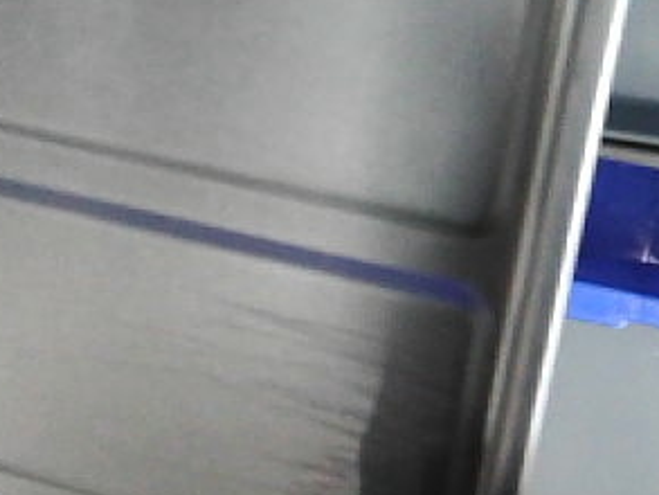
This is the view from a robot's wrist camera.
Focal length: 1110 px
How far from the camera would you say the spot at (581, 41) is?
A: 11cm
B: 5cm
C: 16cm
D: 8cm
A

Which is at a greater distance from the camera, the spot at (208, 181) or the spot at (612, 28)?
A: the spot at (208, 181)
B: the spot at (612, 28)
A

I need the actual distance from the spot at (208, 181) to the spot at (448, 478), not the on-screen one.
A: 9cm
B: 4cm
B

Tell me how far into the scene the spot at (448, 478) sits, measured from the camera.
A: 44cm
B: 12cm
C: 23cm
B

